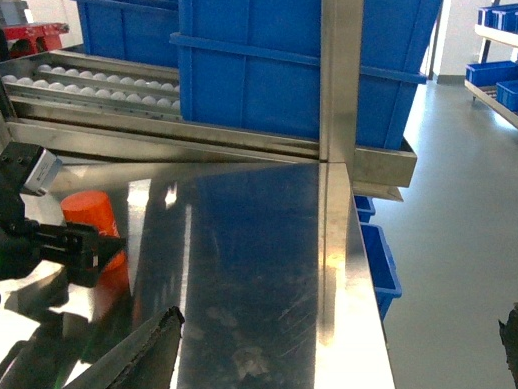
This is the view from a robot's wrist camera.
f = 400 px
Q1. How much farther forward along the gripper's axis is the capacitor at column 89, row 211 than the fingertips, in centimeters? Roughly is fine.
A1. Roughly 29 cm.

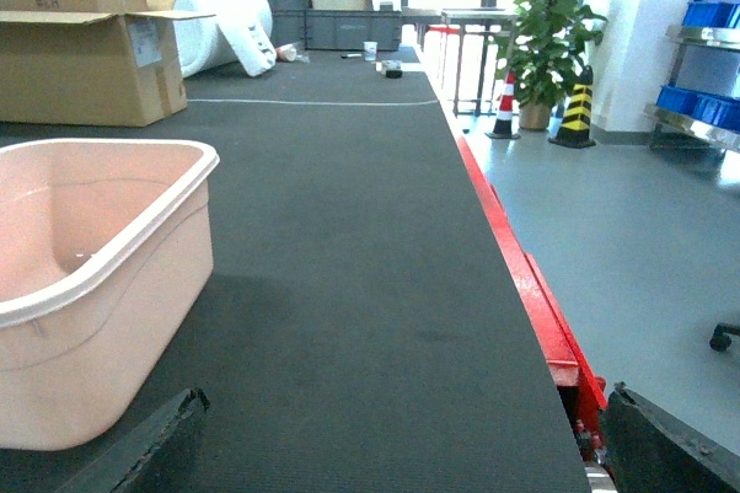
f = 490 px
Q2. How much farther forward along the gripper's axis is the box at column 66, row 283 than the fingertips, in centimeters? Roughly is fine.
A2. Roughly 16 cm.

